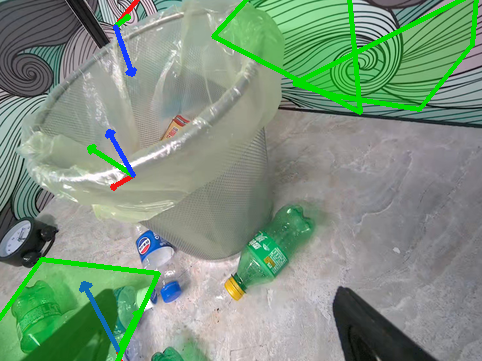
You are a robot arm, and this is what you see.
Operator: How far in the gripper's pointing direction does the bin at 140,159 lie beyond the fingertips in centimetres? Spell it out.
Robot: eight centimetres
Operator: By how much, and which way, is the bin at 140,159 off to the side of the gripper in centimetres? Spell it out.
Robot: left by six centimetres
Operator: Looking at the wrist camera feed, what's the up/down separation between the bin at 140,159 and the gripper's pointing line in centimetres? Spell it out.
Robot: up by three centimetres
